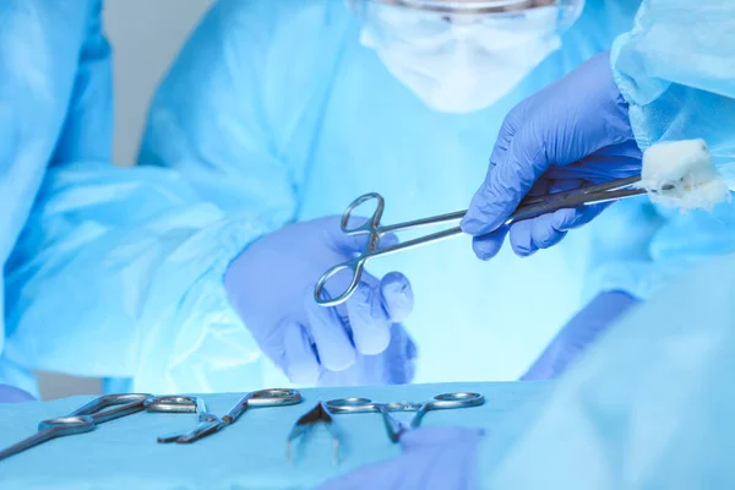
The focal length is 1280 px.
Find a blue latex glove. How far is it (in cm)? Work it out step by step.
Pixel: (553, 158)
Endpoints: (477, 254), (614, 82)
Size in pixels = √((614 - 477)² + (254 - 82)²) = 220 px
Actual size ≈ 15.9 cm
Depth = focal length × actual size / size in pixels = 1280 × 15.9 / 220 = 92.5 cm
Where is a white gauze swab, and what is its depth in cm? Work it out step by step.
Pixel: (682, 175)
Endpoints: (643, 159), (729, 194)
Size in pixels = √((729 - 643)² + (194 - 159)²) = 93 px
Actual size ≈ 5.7 cm
Depth = focal length × actual size / size in pixels = 1280 × 5.7 / 93 = 78.5 cm
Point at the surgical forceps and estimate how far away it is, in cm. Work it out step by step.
Pixel: (517, 216)
Endpoints: (319, 279), (640, 179)
Size in pixels = √((640 - 319)² + (279 - 179)²) = 336 px
Actual size ≈ 23.5 cm
Depth = focal length × actual size / size in pixels = 1280 × 23.5 / 336 = 89.5 cm
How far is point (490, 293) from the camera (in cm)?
122.4
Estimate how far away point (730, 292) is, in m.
0.604
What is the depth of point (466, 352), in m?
1.216
